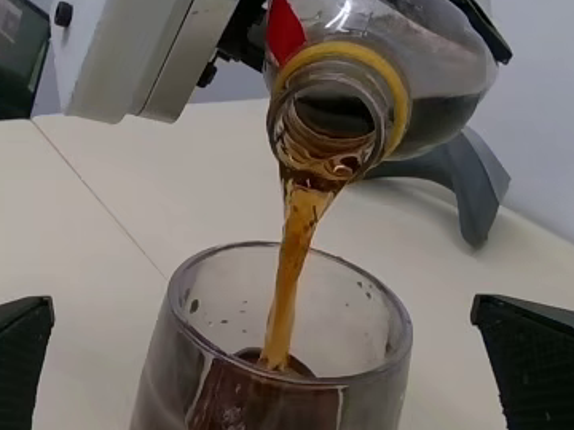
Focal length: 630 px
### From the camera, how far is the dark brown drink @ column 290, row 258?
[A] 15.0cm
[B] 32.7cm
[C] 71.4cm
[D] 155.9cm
A

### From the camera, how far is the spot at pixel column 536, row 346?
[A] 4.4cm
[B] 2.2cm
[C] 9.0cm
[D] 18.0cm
C

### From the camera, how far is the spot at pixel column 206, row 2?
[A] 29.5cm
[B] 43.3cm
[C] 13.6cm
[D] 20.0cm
C

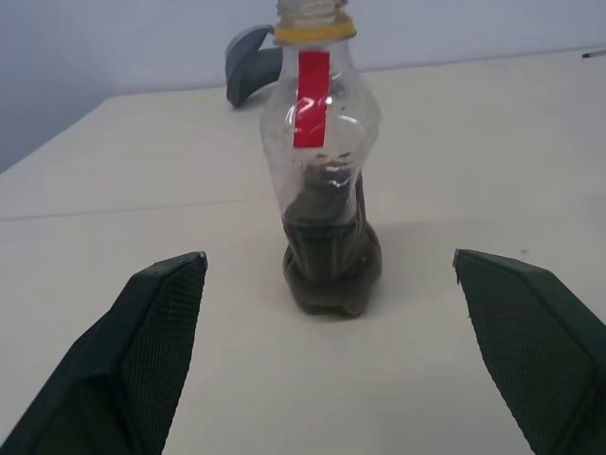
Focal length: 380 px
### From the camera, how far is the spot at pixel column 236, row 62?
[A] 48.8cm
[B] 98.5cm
A

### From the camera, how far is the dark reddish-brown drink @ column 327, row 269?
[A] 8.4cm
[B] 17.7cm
B

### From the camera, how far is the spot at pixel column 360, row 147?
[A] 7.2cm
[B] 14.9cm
B

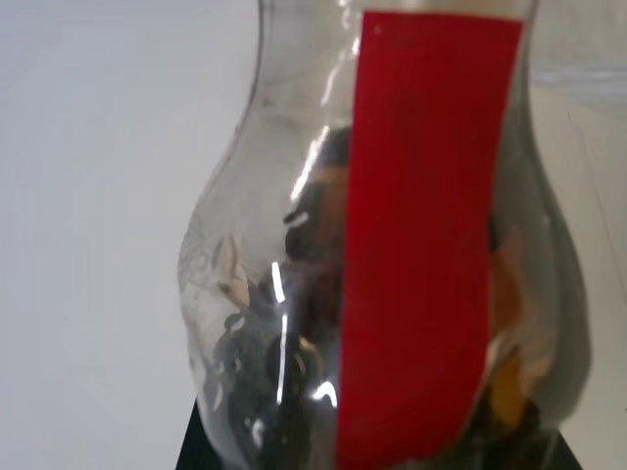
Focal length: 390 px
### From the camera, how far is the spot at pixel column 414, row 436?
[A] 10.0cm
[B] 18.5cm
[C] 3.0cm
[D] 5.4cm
D

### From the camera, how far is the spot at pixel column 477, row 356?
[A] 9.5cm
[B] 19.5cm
A

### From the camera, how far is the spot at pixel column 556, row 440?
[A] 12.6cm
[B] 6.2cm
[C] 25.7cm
B

